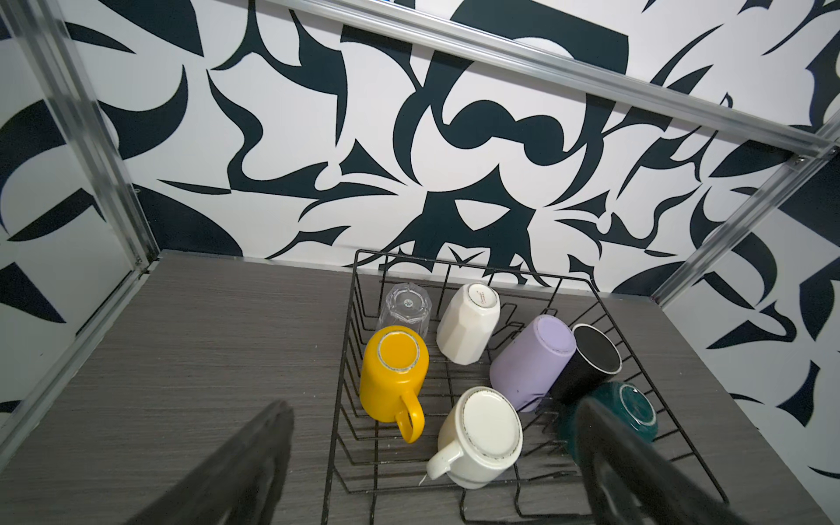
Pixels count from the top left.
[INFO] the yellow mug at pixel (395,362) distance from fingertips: 25.3 centimeters
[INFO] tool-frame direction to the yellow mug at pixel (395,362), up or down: down
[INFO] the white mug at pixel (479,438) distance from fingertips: 26.8 centimeters
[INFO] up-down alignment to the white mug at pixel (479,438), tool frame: down 22.4 centimeters
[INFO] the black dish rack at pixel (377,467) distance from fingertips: 33.9 centimeters
